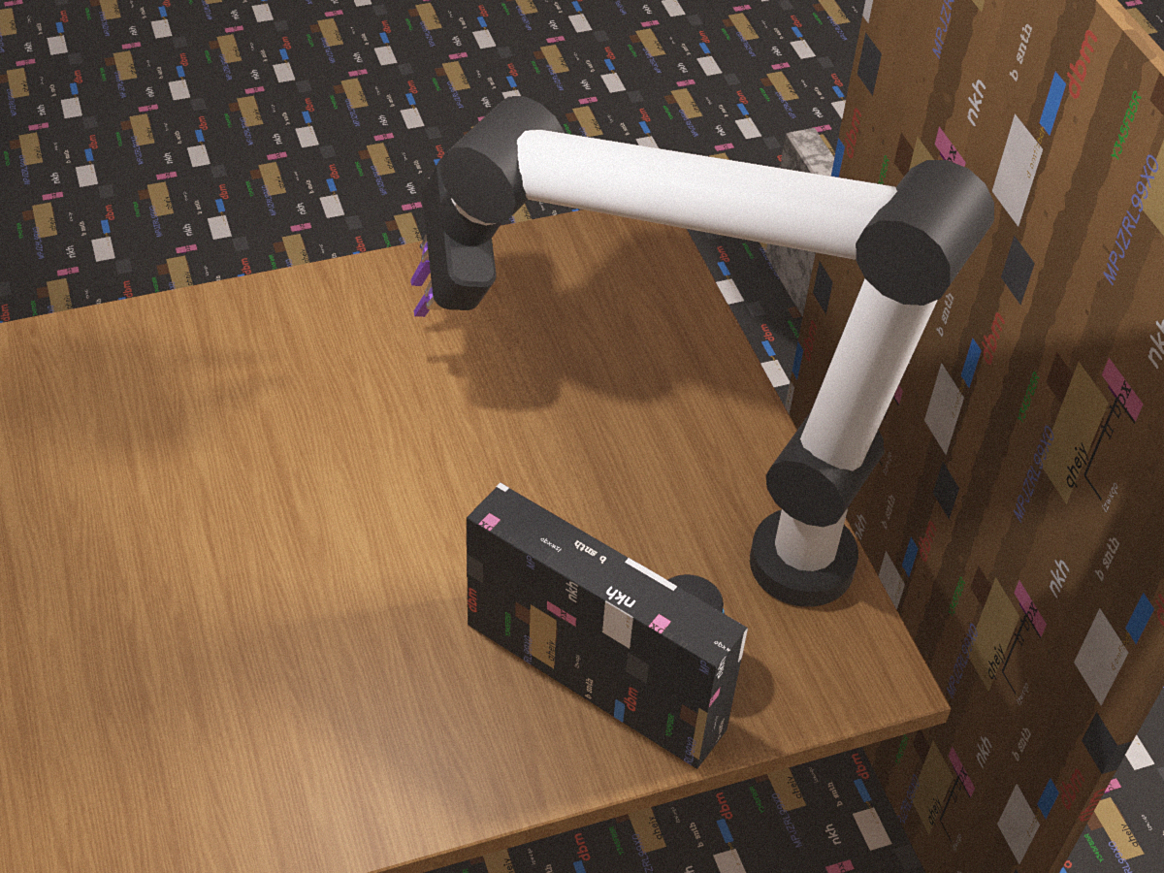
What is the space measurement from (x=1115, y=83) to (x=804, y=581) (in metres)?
0.575

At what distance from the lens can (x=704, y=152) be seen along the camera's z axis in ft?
11.673

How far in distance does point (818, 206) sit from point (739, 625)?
0.384 m

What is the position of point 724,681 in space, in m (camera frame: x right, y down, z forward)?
(0.130, 0.225, 1.548)

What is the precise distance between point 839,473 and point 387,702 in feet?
1.628

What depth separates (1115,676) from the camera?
6.066ft

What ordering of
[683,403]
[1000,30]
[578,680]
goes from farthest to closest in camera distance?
1. [683,403]
2. [1000,30]
3. [578,680]

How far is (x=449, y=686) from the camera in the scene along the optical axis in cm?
168.1

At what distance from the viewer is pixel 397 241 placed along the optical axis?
10.958ft

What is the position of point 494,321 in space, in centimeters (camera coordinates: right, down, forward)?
(-10.5, -13.7, 201.7)

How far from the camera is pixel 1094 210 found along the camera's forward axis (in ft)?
5.544

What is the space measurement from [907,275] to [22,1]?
2981mm

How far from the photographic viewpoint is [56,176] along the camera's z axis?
342.4 centimetres

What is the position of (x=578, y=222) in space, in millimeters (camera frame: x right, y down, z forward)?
(-4, -271, 2139)

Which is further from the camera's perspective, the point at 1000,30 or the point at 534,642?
the point at 1000,30

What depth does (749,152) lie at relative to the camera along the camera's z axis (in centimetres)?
356.4

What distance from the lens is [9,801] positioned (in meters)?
1.579

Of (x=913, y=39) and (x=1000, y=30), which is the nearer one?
(x=1000, y=30)

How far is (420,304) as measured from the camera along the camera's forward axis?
1830 millimetres

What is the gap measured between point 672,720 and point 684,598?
5.24 inches

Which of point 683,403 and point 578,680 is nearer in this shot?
point 578,680

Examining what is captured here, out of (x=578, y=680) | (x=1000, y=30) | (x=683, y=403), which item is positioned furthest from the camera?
(x=683, y=403)

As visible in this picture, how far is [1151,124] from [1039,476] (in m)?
0.482
